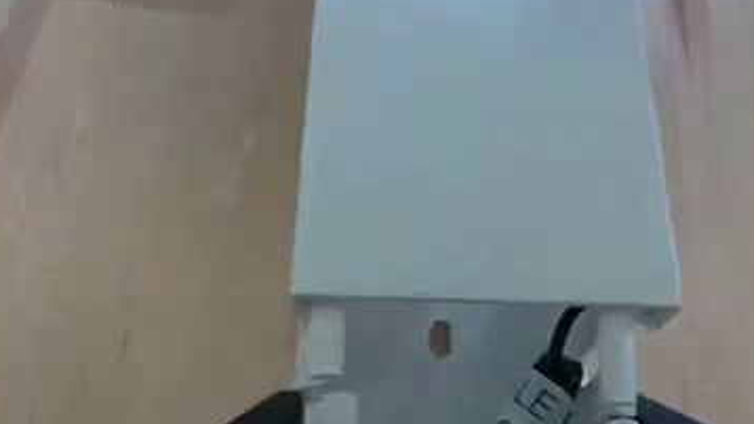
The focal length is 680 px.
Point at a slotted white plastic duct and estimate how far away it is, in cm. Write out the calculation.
Position in the image: (485, 201)
Edges: (302, 303), (677, 303)
Size in pixels = 677 - 302 = 375 px
Actual size ≈ 4.7 cm
Depth = focal length · actual size / size in pixels = 680 · 4.7 / 375 = 8.5 cm
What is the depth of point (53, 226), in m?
0.143
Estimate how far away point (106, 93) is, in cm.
15.5
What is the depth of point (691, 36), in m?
0.168
